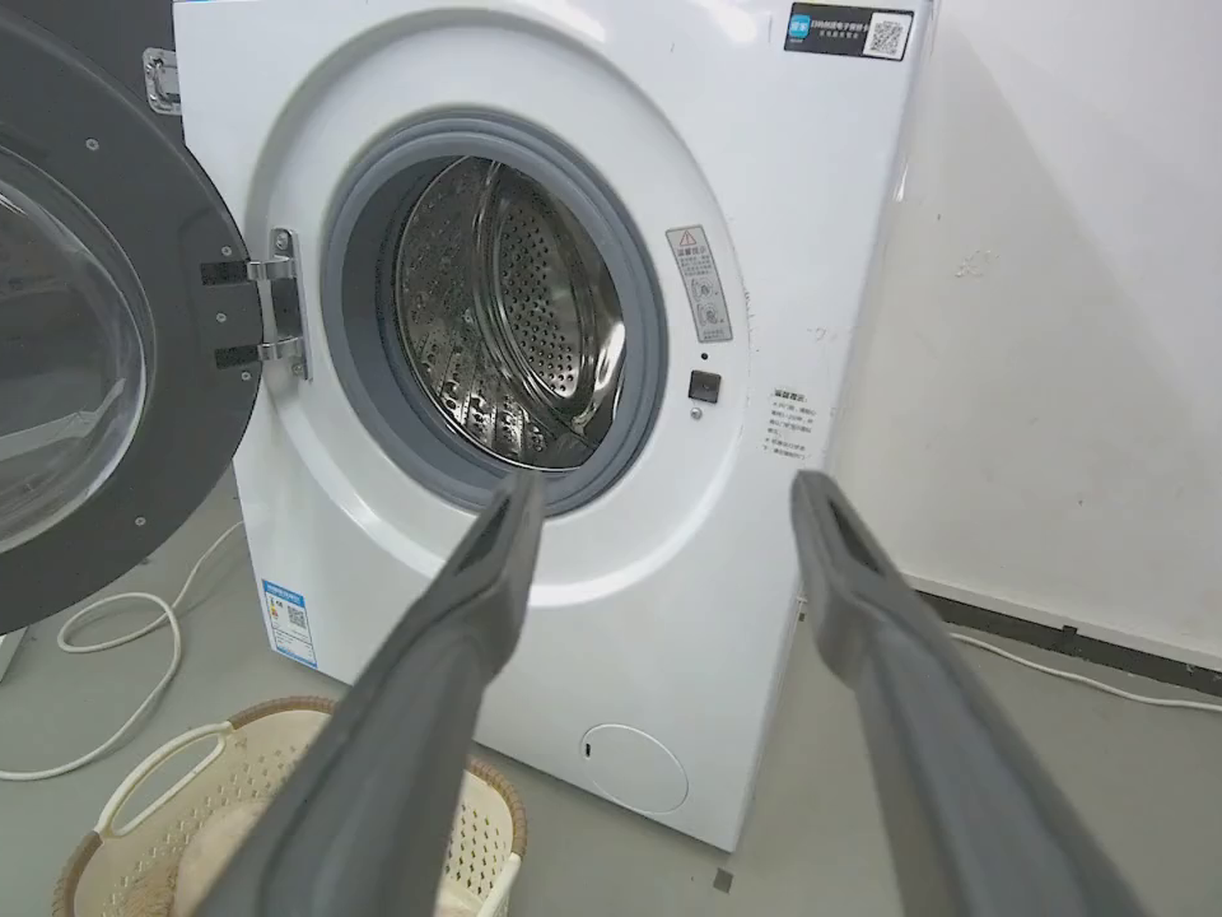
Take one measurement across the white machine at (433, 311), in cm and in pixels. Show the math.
Physical size ≈ 55.7 cm
Edges: (87, 211), (830, 427)
Apparent size = √((830 - 87)² + (427 - 211)²) = 774 px
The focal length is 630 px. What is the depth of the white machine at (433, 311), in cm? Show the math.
Distance = focal length × physical size / apparent size = 630 × 55.7 / 774 = 45.3 cm
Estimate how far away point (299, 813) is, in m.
0.057
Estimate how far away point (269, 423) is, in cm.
63.4
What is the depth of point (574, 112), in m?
0.426
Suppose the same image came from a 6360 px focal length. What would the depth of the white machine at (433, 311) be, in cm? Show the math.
Distance = focal length × physical size / apparent size = 6360 × 55.7 / 774 = 457.7 cm
